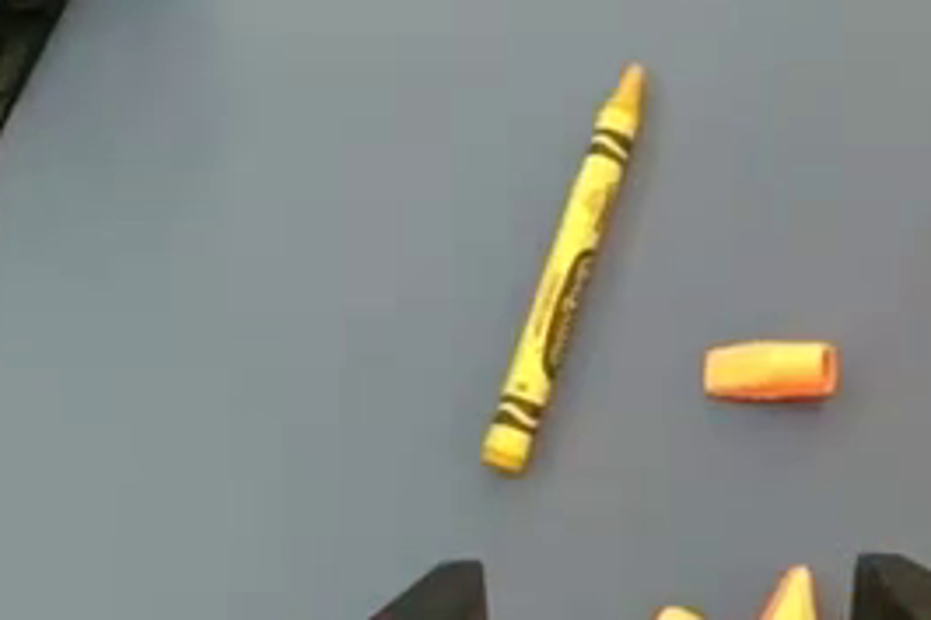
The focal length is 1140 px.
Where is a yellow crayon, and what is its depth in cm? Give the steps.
Position in the image: (565, 271)
Endpoints: (499, 472), (638, 68)
Size in the image = sqrt((638 - 499)^2 + (472 - 68)^2) = 427 px
Actual size ≈ 9.1 cm
Distance from the camera = focal length * actual size / size in the image = 1140 * 9.1 / 427 = 24.3 cm
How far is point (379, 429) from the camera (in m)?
0.238
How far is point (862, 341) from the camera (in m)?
0.222
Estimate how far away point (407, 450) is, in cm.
23.5
